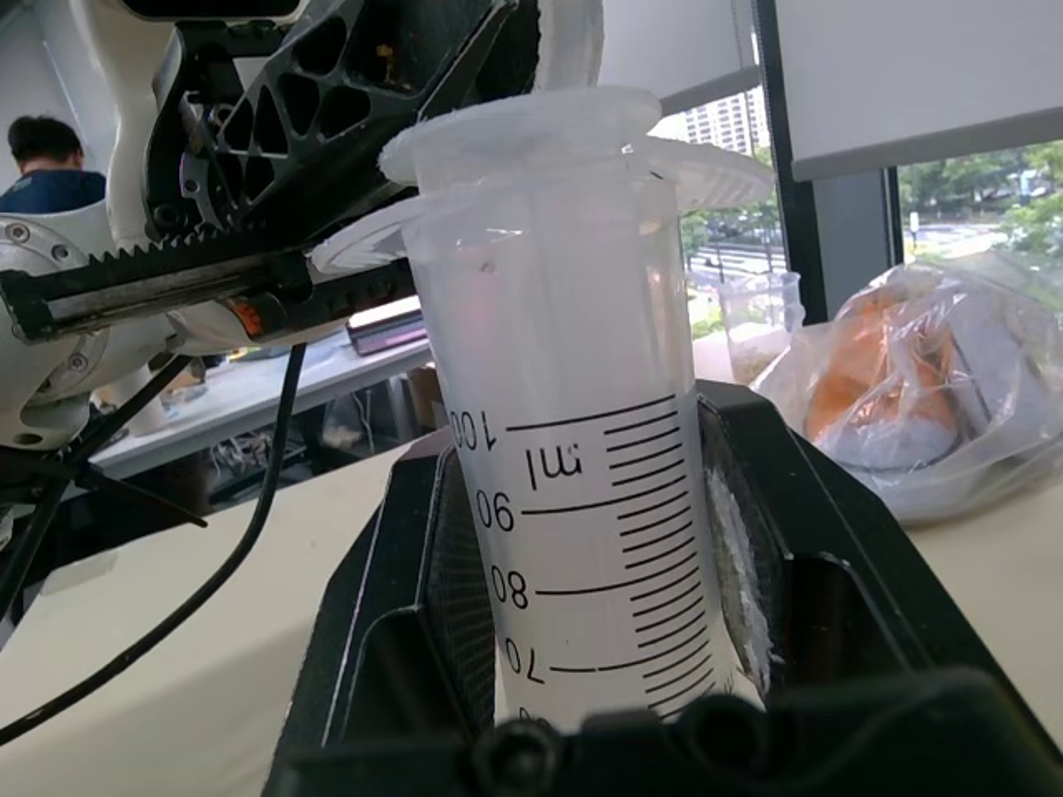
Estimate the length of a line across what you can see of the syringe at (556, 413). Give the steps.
Actual size ~ 3.1 cm
Endpoints: (454, 435), (694, 384)
Apparent size = sqrt((694 - 454)**2 + (435 - 384)**2) = 245 px
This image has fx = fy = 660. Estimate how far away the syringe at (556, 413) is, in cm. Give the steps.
Depth = focal length * actual size / apparent size = 660 * 3.1 / 245 = 8.4 cm
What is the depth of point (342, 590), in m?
0.066
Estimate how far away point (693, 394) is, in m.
0.084
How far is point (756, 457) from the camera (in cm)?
7.3
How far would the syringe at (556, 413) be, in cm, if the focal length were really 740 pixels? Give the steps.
Depth = focal length * actual size / apparent size = 740 * 3.1 / 245 = 9.4 cm
